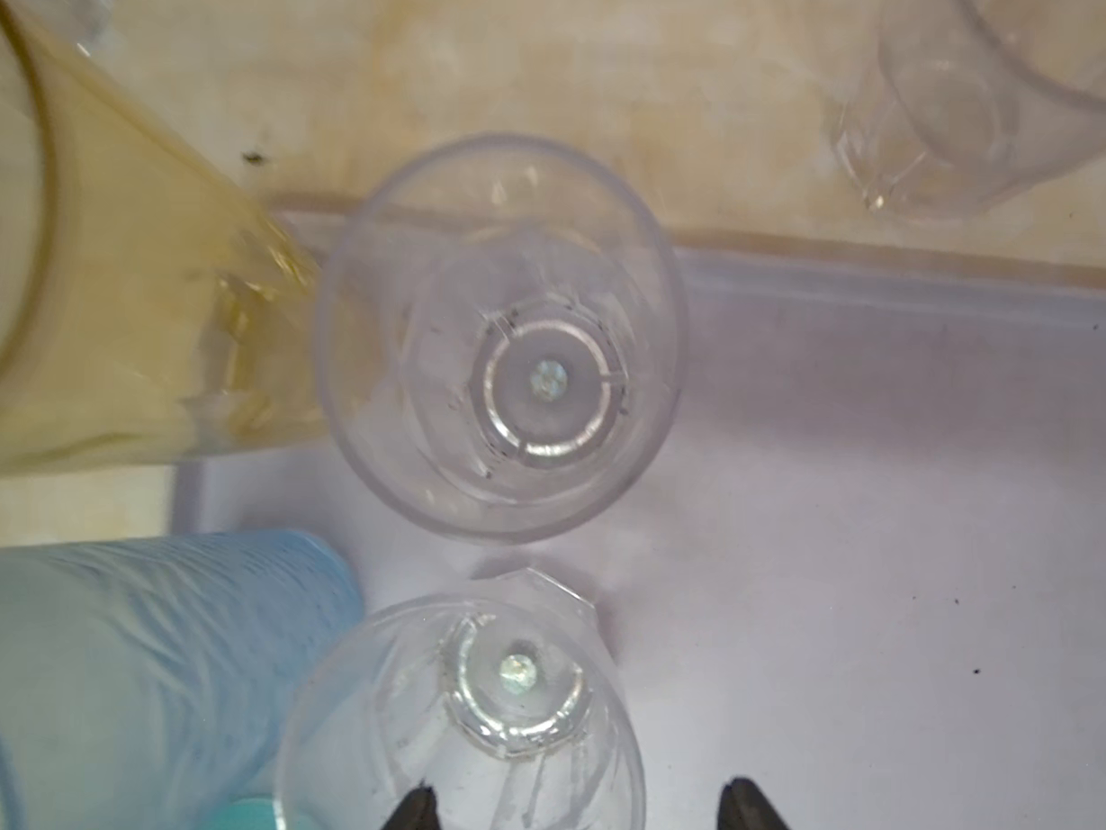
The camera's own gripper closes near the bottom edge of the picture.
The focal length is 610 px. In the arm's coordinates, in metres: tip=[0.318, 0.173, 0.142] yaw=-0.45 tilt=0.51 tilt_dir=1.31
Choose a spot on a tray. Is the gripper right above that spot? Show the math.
Tray: pixel (936, 573)
Spot straight below the gripper: (608, 632)
Error right in the picture ≈ 0.113 m
Error up in the picture ≈ 0.020 m
Picture right, in the arm's axes = (cos(yaw), sin(yaw)) = (cos(-0.45), sin(-0.45)) = (0.900, -0.435)
Picture up, in the arm's axes = (-sin(yaw), cos(yaw)) = (0.435, 0.900)
Move = error right * picture right + error up * picture up = 0.113 * (0.900, -0.435) + 0.020 * (0.435, 0.900) = (0.110, -0.031) m
Goal = tip + move = (0.318, 0.173) + (0.110, -0.031) = (0.428, 0.142) m
Distance to move = sqrt(0.110^2 + (-0.031)^2) = 0.114 m
Lined up (within 0.02 m)? 0.114 >= 0.02, so no
